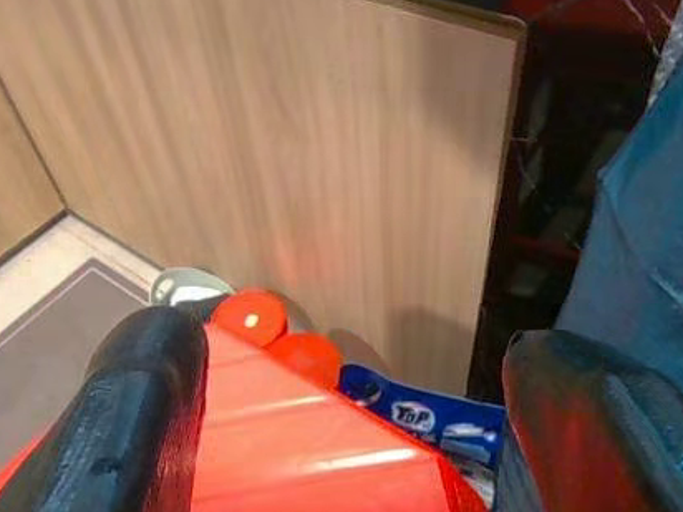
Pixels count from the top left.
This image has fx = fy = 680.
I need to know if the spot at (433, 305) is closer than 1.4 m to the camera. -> yes
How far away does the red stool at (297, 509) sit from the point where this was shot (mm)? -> 356 mm
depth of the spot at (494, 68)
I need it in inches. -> 18.6 in
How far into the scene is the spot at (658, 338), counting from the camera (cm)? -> 36.2 cm
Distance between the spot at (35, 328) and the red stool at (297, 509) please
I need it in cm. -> 93.5 cm
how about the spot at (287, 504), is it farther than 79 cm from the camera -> no
